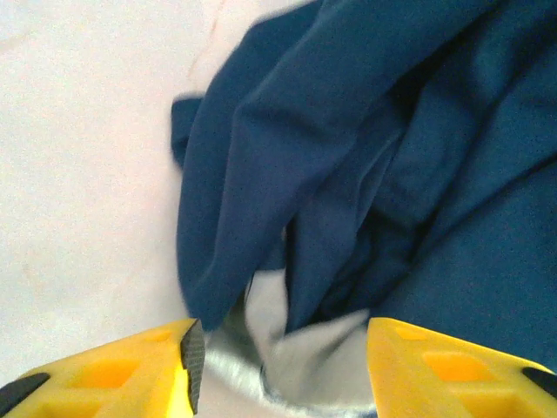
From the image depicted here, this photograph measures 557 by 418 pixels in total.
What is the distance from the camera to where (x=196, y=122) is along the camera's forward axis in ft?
0.610

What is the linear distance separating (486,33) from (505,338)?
12.3 centimetres

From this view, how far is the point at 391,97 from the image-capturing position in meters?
0.170

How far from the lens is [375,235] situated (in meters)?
0.180

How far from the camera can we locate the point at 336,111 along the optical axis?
14.4cm

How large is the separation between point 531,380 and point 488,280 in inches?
3.24

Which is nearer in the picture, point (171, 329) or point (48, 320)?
point (171, 329)

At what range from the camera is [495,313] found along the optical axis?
129 millimetres

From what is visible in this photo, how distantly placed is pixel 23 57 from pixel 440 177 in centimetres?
24.9

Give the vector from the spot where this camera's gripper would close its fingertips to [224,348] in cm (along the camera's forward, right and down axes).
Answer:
(7.8, -2.9, 3.6)

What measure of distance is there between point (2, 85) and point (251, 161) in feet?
0.547

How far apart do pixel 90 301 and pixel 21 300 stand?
30mm

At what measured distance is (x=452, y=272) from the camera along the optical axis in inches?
5.46

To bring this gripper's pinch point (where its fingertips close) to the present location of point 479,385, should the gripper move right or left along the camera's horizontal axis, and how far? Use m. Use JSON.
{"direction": "right", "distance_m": 0.033}

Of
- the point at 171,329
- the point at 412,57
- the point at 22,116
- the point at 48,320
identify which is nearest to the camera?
the point at 171,329

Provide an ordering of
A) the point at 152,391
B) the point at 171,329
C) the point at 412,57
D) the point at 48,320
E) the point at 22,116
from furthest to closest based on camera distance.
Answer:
the point at 22,116, the point at 48,320, the point at 412,57, the point at 171,329, the point at 152,391

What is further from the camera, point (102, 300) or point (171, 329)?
point (102, 300)

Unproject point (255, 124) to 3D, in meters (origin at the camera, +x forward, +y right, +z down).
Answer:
(0.148, -0.010, -0.036)

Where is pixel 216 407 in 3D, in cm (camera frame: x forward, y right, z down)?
(16.3, -3.0, 9.5)

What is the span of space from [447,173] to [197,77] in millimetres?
171

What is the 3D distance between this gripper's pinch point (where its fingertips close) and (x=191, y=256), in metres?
0.083

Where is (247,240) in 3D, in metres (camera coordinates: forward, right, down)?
(0.142, -0.013, 0.013)

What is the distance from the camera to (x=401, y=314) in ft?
0.450

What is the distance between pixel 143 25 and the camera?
9.40 inches

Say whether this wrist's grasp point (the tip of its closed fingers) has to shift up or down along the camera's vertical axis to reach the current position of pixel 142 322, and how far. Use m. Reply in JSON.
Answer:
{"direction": "down", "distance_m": 0.022}

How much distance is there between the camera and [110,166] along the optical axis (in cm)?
19.5

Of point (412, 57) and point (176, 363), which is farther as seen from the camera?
point (412, 57)
